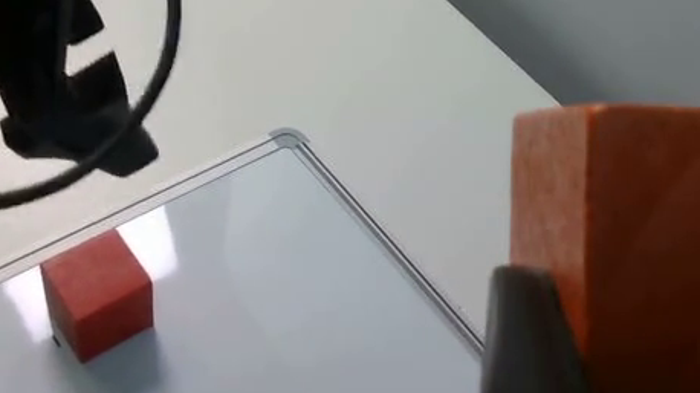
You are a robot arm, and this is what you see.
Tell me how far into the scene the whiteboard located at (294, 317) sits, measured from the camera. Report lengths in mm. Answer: approx. 631 mm
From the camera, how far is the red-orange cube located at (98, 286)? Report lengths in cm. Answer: approx. 56.4 cm
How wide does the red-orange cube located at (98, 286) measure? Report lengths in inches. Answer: approx. 2.6 in
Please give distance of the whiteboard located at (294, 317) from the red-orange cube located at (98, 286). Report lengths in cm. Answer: approx. 13.4 cm
